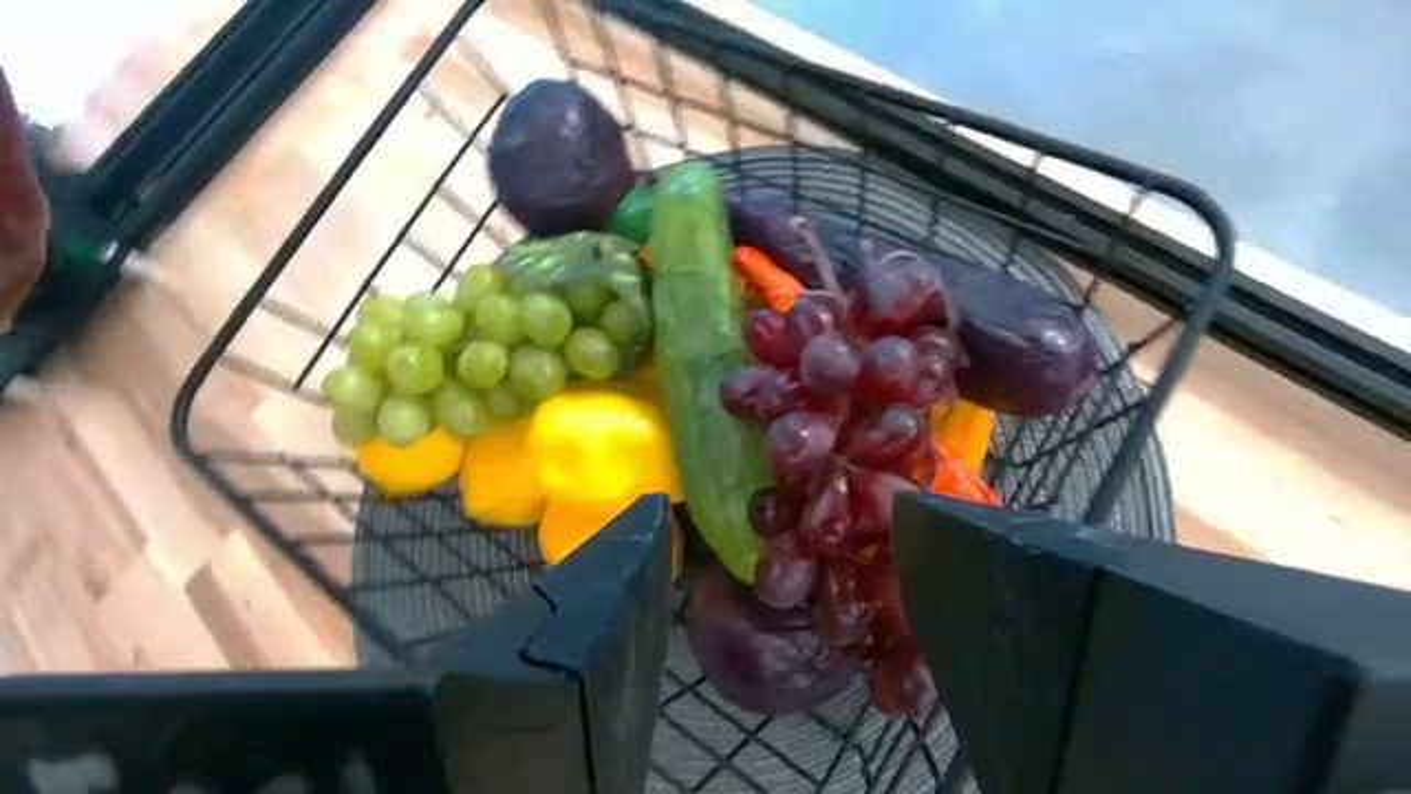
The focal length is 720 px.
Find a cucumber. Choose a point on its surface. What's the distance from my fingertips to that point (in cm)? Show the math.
Where the fingertips would meet: at (790, 520), depth: about 10.9 cm
Cucumber: at (697, 307), depth: about 25.0 cm
Ahead = object depth - fingertip depth = 25.0 - 10.9 = 14.1 cm
Right of the fingertips: about -1.9 cm
Down from the fingertips: about -5.0 cm
Distance = sqrt(ahead^2 + right^2 + down^2) = sqrt(14.1^2 + (-1.9)^2 + (-5.0)^2) = 15.1 cm
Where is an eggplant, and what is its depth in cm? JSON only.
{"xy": [1026, 338], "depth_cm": 22.6}
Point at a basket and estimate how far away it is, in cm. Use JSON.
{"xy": [878, 155], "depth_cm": 35.3}
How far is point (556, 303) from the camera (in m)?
0.259
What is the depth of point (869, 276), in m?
0.212
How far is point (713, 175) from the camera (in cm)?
28.3
